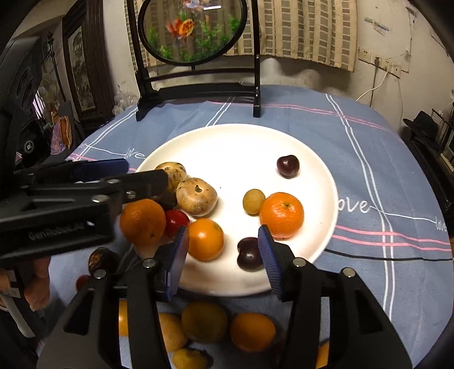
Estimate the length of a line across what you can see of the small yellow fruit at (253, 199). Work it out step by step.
Physical size ≈ 3.0 cm
Edge pixels: (247, 214), (258, 189)
Apparent size = sqrt((258 - 247)^2 + (214 - 189)^2) = 27 px
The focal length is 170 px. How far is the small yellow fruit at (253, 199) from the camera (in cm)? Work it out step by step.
Depth = focal length * physical size / apparent size = 170 * 3.0 / 27 = 18.9 cm
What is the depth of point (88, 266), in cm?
14.2
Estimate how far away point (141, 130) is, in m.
0.374
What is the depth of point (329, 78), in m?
0.746
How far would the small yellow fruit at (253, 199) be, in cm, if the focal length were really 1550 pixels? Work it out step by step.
Depth = focal length * physical size / apparent size = 1550 * 3.0 / 27 = 172.2 cm
